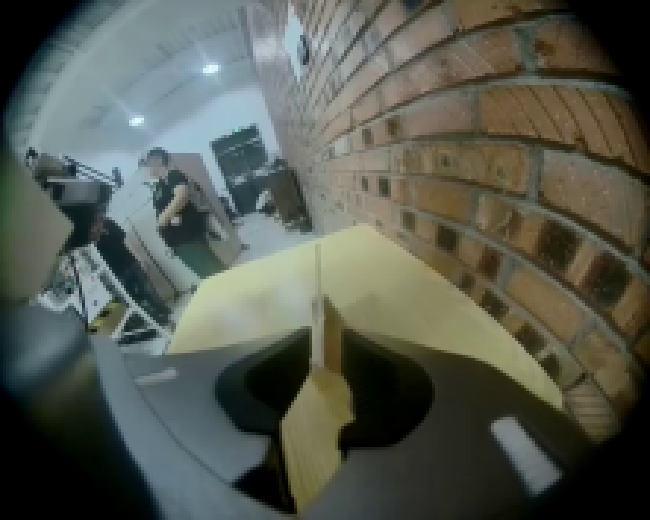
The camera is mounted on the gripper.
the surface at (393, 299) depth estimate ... 0.240 m
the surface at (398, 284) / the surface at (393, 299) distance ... 0.036 m
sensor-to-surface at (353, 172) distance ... 0.444 m
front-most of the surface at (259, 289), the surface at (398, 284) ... The surface at (398, 284)
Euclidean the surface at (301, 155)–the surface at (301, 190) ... 1.060 m
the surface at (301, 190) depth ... 2.252 m
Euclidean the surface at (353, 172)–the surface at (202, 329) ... 0.588 m
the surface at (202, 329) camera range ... 0.268 m
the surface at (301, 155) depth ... 1.212 m
